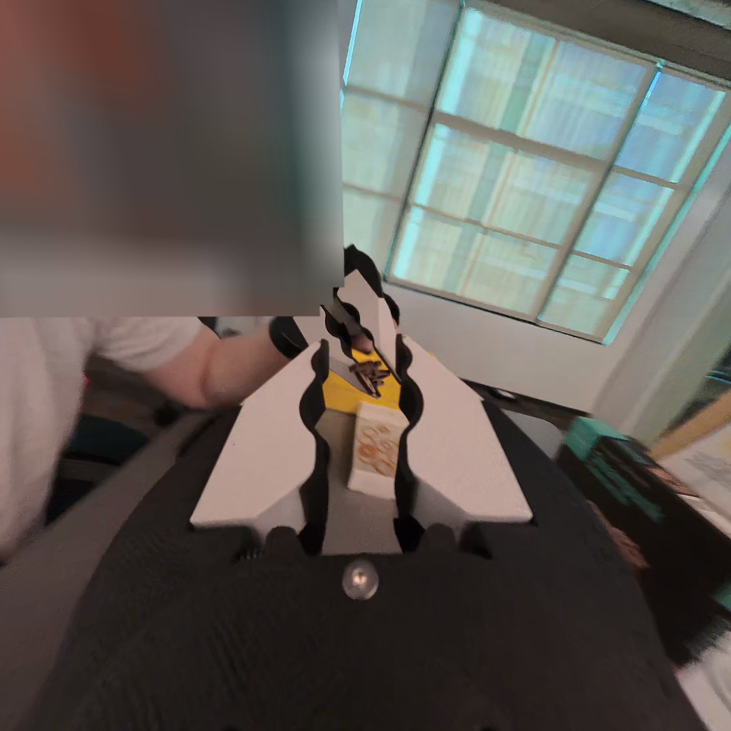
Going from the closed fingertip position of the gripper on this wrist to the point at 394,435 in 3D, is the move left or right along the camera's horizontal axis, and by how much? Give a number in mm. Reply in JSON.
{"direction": "right", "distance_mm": 53}

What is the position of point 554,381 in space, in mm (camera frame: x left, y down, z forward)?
(-1925, 164, 3117)

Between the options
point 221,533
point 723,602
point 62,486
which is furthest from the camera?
point 62,486

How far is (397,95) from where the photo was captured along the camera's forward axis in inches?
95.42

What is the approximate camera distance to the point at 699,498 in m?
0.265

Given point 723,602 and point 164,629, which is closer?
point 164,629

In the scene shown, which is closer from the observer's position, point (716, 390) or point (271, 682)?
point (271, 682)

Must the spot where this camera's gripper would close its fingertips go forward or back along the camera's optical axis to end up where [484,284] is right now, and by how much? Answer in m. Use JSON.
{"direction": "forward", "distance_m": 2.743}

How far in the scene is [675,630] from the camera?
239 mm

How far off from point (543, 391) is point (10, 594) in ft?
11.831

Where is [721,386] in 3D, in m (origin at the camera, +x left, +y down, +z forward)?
(-3.272, 0.191, 2.818)

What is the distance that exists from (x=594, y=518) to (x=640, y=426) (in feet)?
12.596

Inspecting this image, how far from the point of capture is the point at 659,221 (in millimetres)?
2650

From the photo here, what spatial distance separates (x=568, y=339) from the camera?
2.963 meters

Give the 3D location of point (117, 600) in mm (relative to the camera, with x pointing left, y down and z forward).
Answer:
(41, 39, 51)

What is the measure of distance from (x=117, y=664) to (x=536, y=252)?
3.332 meters

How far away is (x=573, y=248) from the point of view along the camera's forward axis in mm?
2746

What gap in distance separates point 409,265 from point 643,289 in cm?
213.1

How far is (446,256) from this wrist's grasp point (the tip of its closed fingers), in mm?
2945

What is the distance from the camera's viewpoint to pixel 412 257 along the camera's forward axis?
284.1cm

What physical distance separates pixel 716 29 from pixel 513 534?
3859mm

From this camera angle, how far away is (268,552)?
5.7 cm

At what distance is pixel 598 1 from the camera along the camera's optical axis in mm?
2100

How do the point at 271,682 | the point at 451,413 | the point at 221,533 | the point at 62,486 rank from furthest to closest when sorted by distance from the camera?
the point at 62,486
the point at 451,413
the point at 221,533
the point at 271,682

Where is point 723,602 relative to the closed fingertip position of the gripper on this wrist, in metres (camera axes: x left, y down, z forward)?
(-0.254, 0.180, 0.063)

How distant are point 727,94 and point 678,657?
3.974m

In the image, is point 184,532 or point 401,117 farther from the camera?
point 401,117
